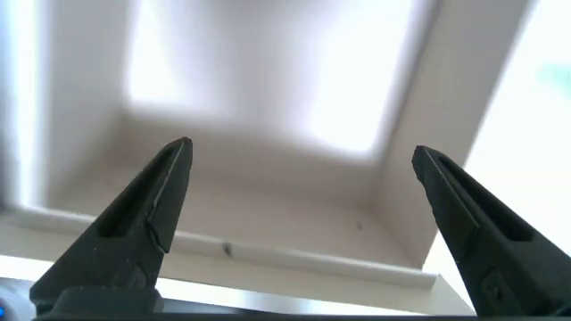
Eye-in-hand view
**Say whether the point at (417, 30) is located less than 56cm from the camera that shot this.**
Yes.

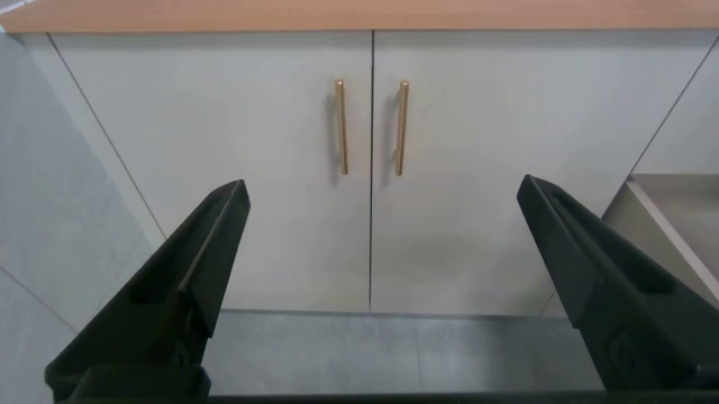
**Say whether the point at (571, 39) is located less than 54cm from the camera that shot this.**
Yes.

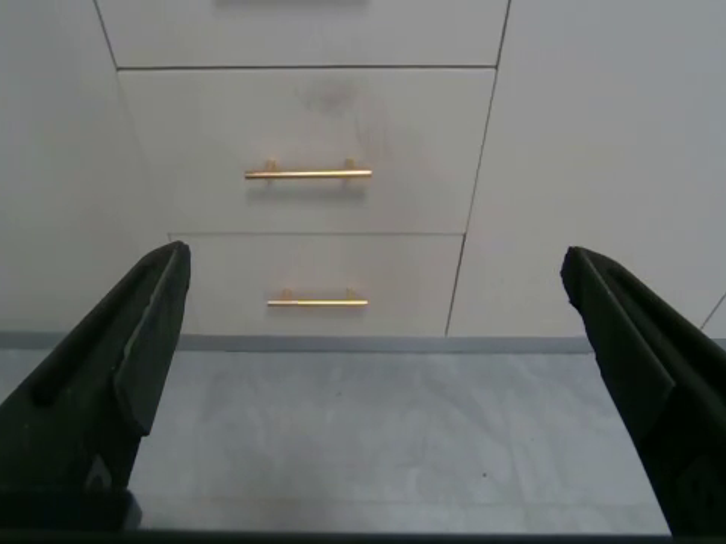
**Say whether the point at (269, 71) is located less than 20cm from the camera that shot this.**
No.

